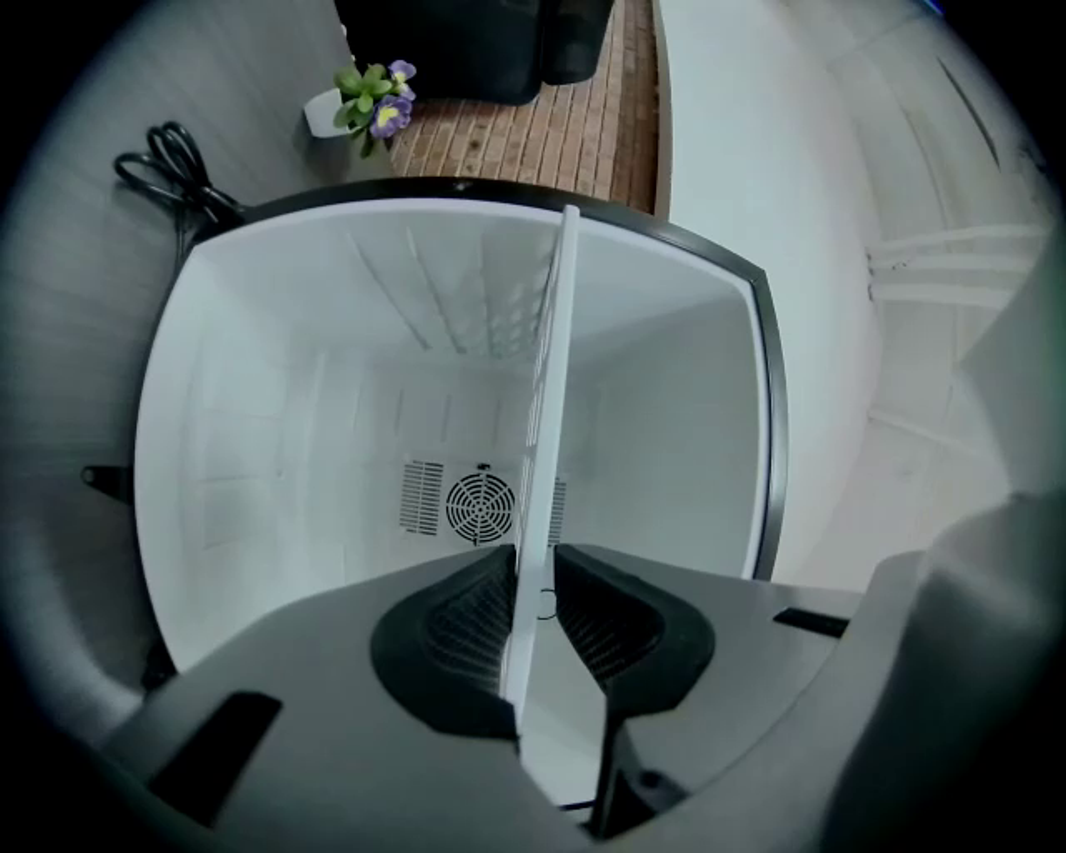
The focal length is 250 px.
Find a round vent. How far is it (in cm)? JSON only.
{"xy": [480, 503], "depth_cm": 27.3}
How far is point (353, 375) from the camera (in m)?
0.275
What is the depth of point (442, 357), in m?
0.281
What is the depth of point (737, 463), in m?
0.114
